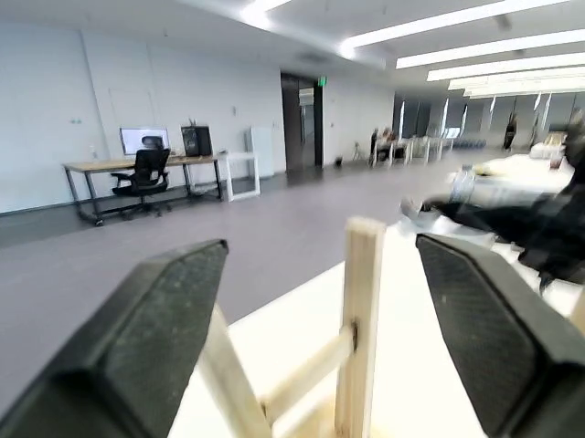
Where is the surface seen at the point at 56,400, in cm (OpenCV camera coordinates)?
(-3.6, 2.5, 4.0)

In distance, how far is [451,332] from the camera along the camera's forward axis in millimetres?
75

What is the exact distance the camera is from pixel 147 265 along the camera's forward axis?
6.6cm

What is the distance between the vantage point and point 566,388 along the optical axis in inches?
1.74

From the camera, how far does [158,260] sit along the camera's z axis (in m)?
0.069

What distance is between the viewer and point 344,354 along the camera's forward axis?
0.198m

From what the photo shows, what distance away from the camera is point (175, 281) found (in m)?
0.066

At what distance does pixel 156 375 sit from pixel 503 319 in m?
0.073

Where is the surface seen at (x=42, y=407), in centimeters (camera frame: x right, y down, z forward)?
(-3.7, 2.5, 3.9)

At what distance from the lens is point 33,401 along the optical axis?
38mm

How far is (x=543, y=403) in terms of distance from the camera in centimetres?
4.8

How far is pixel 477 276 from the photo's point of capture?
65 millimetres

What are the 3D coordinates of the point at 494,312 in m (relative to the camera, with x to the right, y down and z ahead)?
(0.042, 0.017, 0.060)

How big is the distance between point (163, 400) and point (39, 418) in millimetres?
25

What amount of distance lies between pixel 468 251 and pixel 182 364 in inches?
3.08

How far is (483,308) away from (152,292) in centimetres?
7.3
